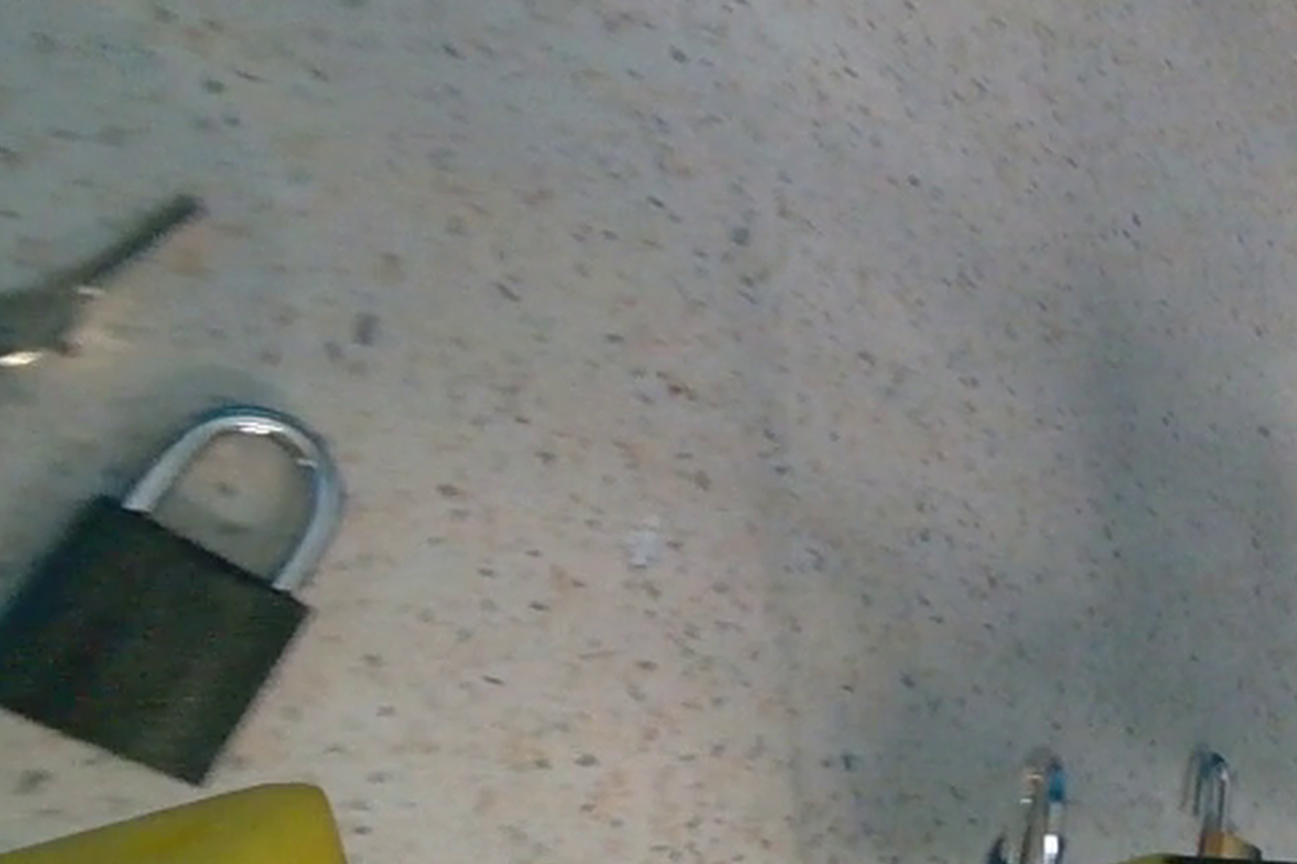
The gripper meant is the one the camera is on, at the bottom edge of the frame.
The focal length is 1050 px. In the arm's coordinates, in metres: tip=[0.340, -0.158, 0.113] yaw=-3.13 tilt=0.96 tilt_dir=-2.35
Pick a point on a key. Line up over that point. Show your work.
Key: at (20, 324)
Where the gripper would land: (368, 744)
Gap right in the picture: about -0.050 m
Gap up in the picture: about 0.058 m
Picture right, in the arm's axes = (cos(yaw), sin(yaw)) = (cos(-3.13), sin(-3.13)) = (-1.000, -0.012)
Picture up, in the arm's axes = (-sin(yaw), cos(yaw)) = (0.012, -1.000)
Move = gap right * picture right + gap up * picture up = -0.050 * (-1.000, -0.012) + 0.058 * (0.012, -1.000) = (0.051, -0.057) m
Target = tip + move = (0.340, -0.158) + (0.051, -0.057) = (0.391, -0.215) m
Length of the move = sqrt(0.051^2 + (-0.057)^2) = 0.076 m
Lined up before moving (within 0.02 m)? 0.076 >= 0.02, so no
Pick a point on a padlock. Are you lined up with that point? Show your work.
Padlock: at (135, 641)
Where the gripper would land: (368, 744)
Gap right in the picture: about -0.036 m
Gap up in the picture: about 0.016 m
Picture right, in the arm's axes = (cos(yaw), sin(yaw)) = (cos(-3.13), sin(-3.13)) = (-1.000, -0.012)
Picture up, in the arm's axes = (-sin(yaw), cos(yaw)) = (0.012, -1.000)
Move = gap right * picture right + gap up * picture up = -0.036 * (-1.000, -0.012) + 0.016 * (0.012, -1.000) = (0.036, -0.016) m
Target = tip + move = (0.340, -0.158) + (0.036, -0.016) = (0.376, -0.174) m
Length of the move = sqrt(0.036^2 + (-0.016)^2) = 0.039 m
Lined up (within 0.02 m)? 0.039 >= 0.02, so no
